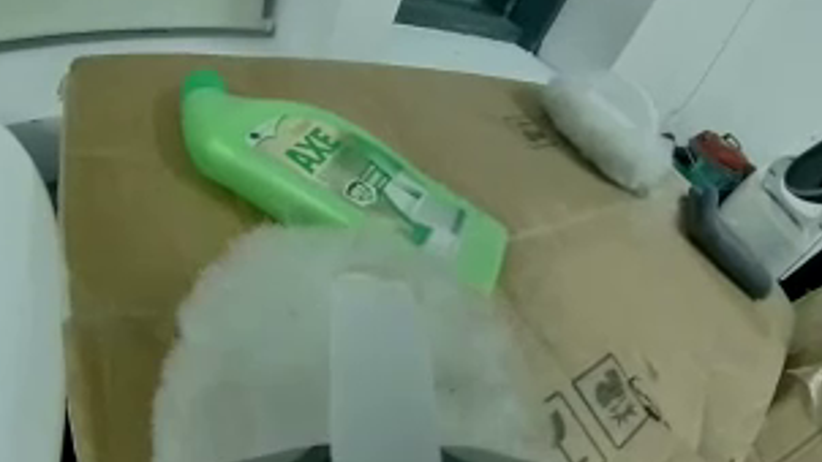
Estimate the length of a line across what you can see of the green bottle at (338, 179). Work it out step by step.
True span ~ 20.8 cm
Edge pixels: (181, 124), (507, 238)
Span in the image = sqrt((507 - 181)**2 + (238 - 124)**2) = 345 px
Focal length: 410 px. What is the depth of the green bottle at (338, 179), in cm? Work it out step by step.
Depth = focal length * true span / span in the image = 410 * 20.8 / 345 = 24.7 cm
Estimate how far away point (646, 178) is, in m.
0.411
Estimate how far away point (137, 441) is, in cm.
13.8
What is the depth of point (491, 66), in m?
0.929
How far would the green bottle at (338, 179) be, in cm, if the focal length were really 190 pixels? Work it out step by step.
Depth = focal length * true span / span in the image = 190 * 20.8 / 345 = 11.5 cm
